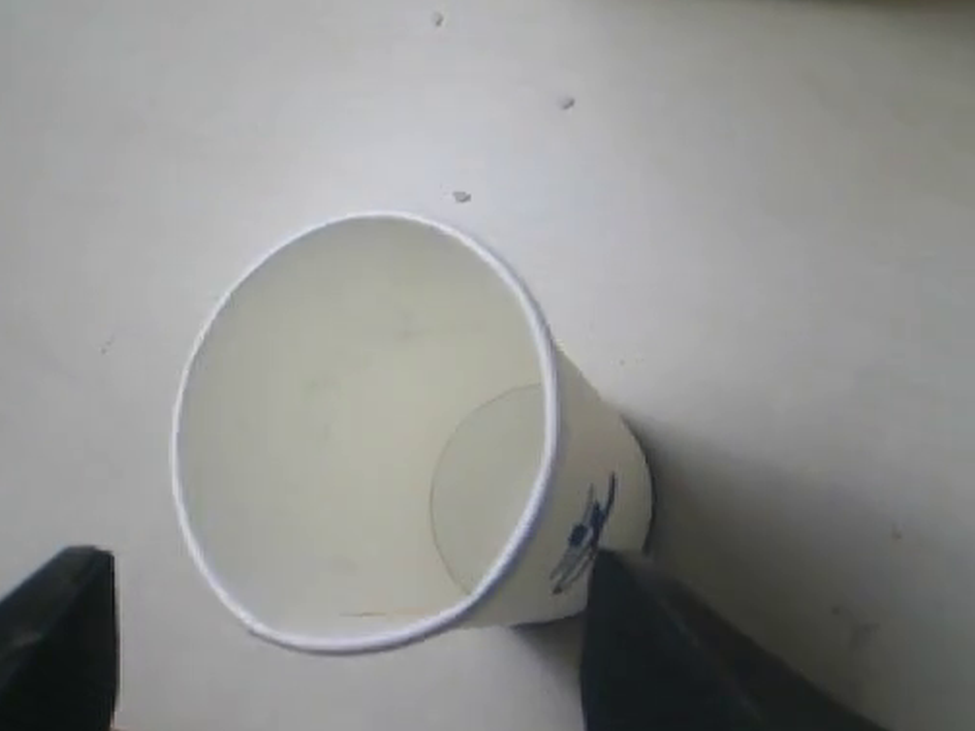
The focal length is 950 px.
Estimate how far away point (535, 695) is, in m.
0.21
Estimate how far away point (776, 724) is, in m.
0.08
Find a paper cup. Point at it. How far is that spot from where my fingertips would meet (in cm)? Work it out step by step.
Where the fingertips would meet: at (355, 614), depth ≈ 12.0 cm
Paper cup: at (398, 468), depth ≈ 23.2 cm
Forward = object depth - fingertip depth = 23.2 - 12.0 = 11.2 cm
Right of the fingertips ≈ 1.0 cm
Down from the fingertips ≈ -0.6 cm
Straight-line distance = √(forward² + right² + down²) = √(11.2² + 1.0² + (-0.6)²) = 11.3 cm
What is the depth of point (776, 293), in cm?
20.8
